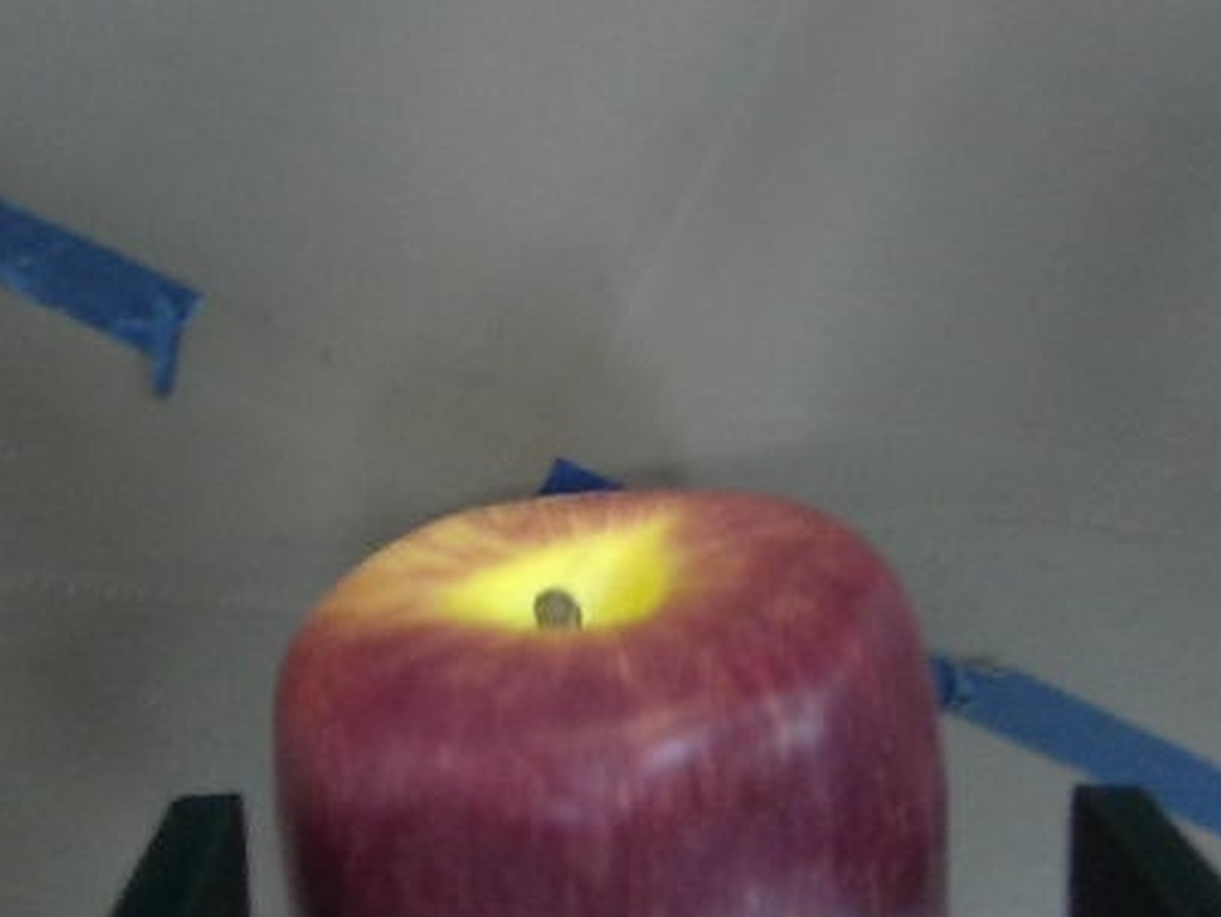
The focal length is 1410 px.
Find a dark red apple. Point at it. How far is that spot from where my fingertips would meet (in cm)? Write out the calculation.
Where the fingertips would meet: at (648, 826), depth ≈ 16.0 cm
Dark red apple: at (608, 769), depth ≈ 12.7 cm
Ahead = object depth - fingertip depth = 12.7 - 16.0 = -3.3 cm
Right of the fingertips ≈ -0.6 cm
Down from the fingertips ≈ -1.7 cm
Total distance = √(ahead² + right² + down²) = √((-3.3)² + (-0.6)² + (-1.7)²) = 3.8 cm
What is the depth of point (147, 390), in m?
0.180
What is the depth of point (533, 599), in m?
0.150
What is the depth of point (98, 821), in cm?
18.9
